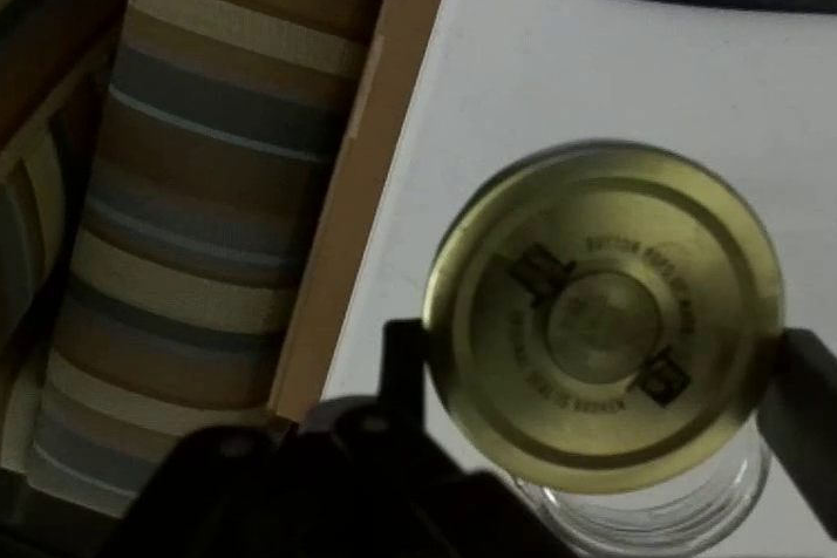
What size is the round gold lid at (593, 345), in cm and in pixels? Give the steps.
Physical size ≈ 6.6 cm
Edges: (554, 488), (648, 147)
Size in pixels = sqrt((648 - 554)^2 + (488 - 147)^2) = 354 px
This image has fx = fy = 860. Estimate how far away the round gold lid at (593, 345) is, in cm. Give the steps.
Distance from the camera = focal length * physical size / size in pixels = 860 * 6.6 / 354 = 16.0 cm
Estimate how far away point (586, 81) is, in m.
0.347
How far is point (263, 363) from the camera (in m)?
0.450
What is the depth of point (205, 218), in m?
0.423
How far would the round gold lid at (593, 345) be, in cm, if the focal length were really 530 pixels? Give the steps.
Distance from the camera = focal length * physical size / size in pixels = 530 * 6.6 / 354 = 9.9 cm
